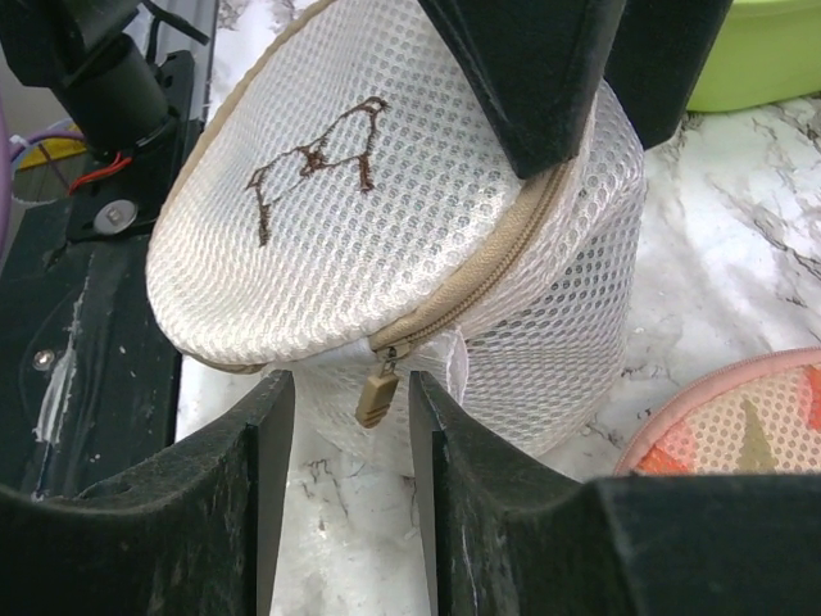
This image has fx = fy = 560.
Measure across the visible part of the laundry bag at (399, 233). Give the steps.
Actual span ≈ 17.4 cm
Edges: (198, 143), (623, 334)
Apparent span = sqrt((623 - 198)^2 + (334 - 143)^2) = 466 px
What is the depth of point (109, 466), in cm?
26.0
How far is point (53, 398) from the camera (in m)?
0.286
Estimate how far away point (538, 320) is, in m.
0.171
